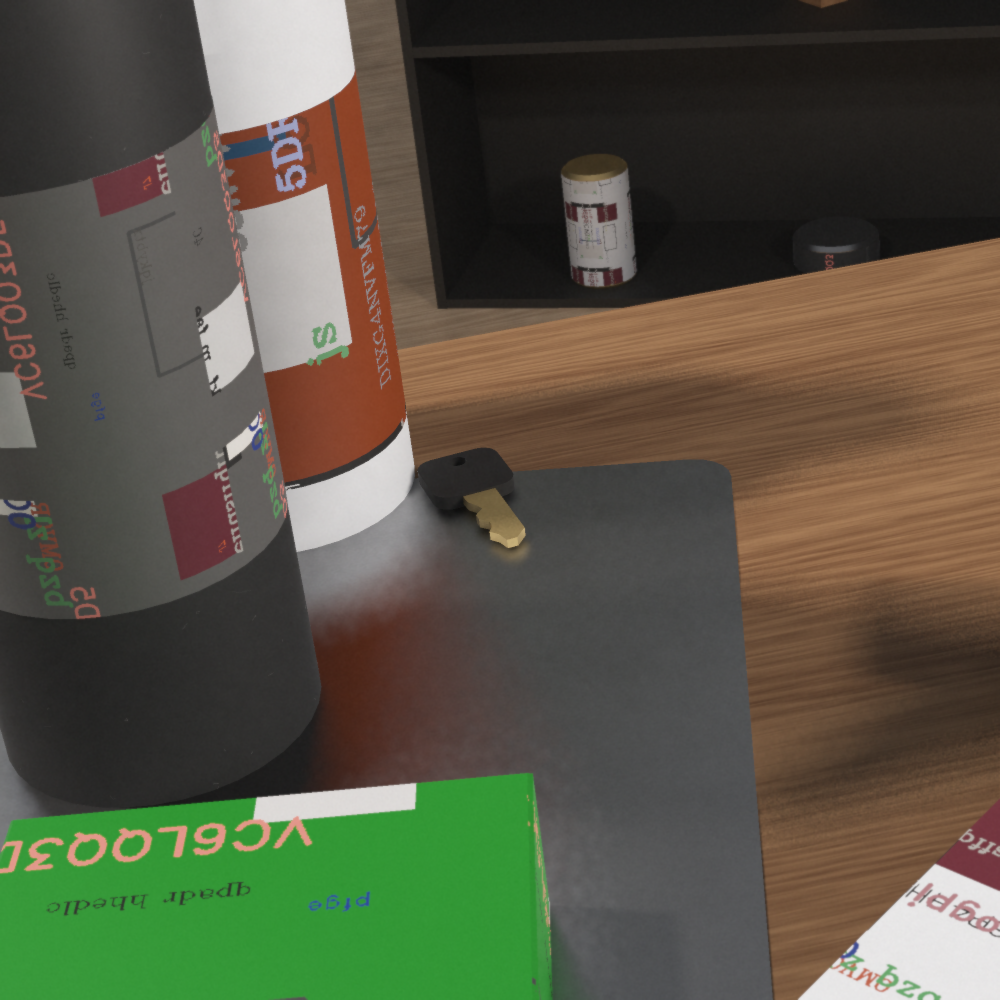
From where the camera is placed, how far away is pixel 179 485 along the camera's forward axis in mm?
342

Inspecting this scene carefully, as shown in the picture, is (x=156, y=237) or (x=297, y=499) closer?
(x=156, y=237)

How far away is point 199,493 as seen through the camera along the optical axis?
1.132ft

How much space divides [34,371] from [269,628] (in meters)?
0.07

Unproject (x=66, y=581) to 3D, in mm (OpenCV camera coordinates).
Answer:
(-72, 14, 344)

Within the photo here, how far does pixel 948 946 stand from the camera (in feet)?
0.87

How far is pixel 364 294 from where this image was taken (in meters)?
0.43

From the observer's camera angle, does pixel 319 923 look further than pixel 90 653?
No

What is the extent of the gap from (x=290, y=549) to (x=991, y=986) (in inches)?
6.28

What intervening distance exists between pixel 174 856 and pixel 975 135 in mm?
1918

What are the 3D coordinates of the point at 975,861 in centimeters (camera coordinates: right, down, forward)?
(6.4, 4.9, 28.0)

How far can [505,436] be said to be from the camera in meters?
0.47

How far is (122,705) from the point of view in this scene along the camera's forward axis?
357 millimetres

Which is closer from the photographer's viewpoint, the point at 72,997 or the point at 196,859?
the point at 72,997

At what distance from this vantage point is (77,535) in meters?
0.34

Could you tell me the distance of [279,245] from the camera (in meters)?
0.41

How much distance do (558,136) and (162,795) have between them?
1.90 m

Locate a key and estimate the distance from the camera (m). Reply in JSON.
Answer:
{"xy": [475, 490], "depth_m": 0.447}
